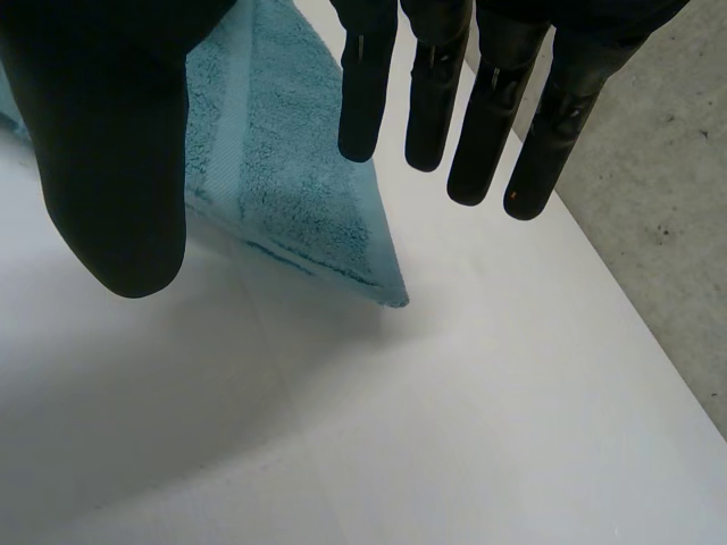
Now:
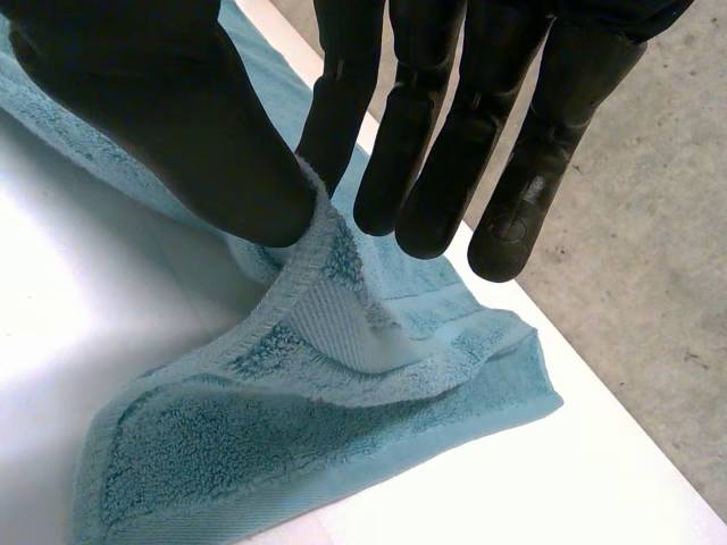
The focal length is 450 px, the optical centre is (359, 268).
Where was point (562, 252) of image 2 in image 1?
[666, 233]
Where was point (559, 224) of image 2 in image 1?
[668, 199]
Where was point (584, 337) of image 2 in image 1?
[675, 334]
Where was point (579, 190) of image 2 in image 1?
[702, 162]
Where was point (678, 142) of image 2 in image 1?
out of view
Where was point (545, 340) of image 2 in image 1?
[628, 328]
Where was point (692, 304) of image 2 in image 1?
out of view
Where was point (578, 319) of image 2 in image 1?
[672, 313]
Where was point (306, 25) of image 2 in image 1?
out of view
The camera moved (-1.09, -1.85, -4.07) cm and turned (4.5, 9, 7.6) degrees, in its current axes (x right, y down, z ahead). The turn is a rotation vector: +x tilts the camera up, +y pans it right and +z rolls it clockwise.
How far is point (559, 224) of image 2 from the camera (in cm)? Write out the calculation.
Same point in image 1: (668, 199)
Lens distortion: small
With the camera's turn undone = (668, 199) rotated by (-4.5, -9, -7.6) degrees = (563, 207)
Shift in y = 207 - 224 = -17 px
Pixels from centre = 207 - 268 = -61 px
Depth = (focal length * move down - pixels from centre * move ahead) / shift = (450 * (-1.85) - (-61) * (-4.07)) / (-17) = (-832.5 - 248.27) / (-17) = -1080.77 / (-17) = 63.6 cm
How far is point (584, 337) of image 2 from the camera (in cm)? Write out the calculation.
Same point in image 1: (675, 334)
Lens distortion: small
With the camera's turn undone = (675, 334) rotated by (-4.5, -9, -7.6) degrees = (589, 328)
Shift in y = 328 - 337 = -9 px, too small to triangulate
Depth by eye: about 62.3 cm
